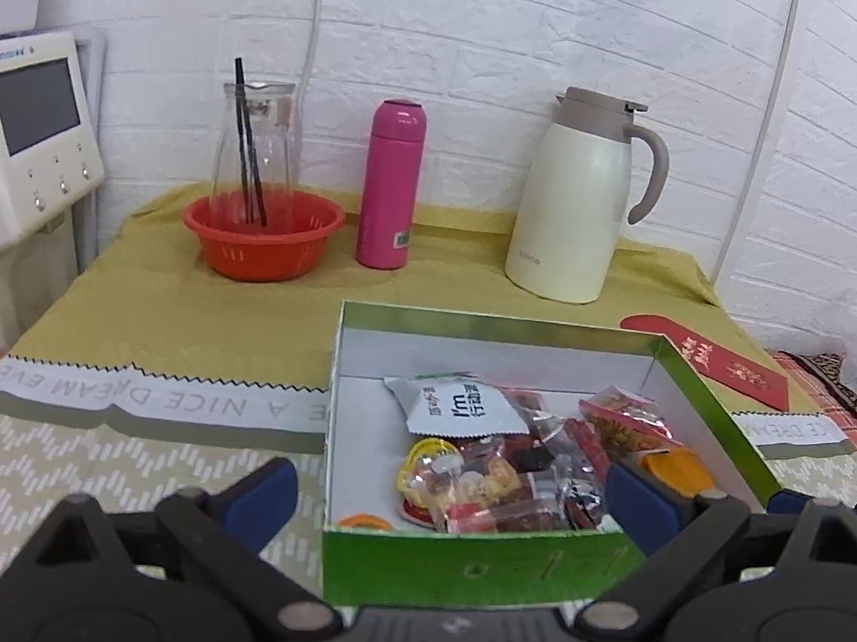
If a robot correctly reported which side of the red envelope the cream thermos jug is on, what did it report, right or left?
left
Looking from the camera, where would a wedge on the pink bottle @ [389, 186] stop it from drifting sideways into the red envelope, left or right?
right
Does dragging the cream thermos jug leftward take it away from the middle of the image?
no
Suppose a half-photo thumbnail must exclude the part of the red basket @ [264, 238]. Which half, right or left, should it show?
right
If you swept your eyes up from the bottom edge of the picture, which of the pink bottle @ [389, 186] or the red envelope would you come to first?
the red envelope
